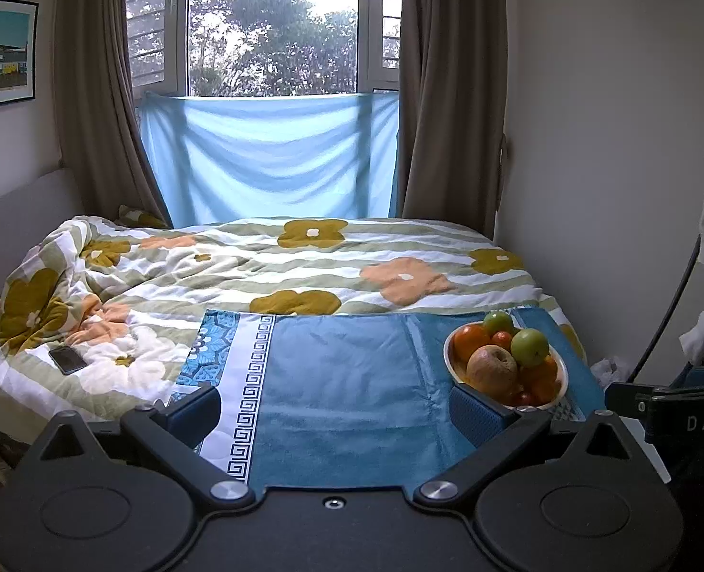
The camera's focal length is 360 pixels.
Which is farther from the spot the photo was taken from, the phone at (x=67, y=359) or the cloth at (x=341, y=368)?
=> The phone
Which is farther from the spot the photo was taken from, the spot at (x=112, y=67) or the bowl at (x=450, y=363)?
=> The spot at (x=112, y=67)
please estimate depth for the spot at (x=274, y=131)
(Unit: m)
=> 1.605 m
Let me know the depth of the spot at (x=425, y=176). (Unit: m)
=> 1.627 m
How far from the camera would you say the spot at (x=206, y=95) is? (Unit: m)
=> 1.464 m
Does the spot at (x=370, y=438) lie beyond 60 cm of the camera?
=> No
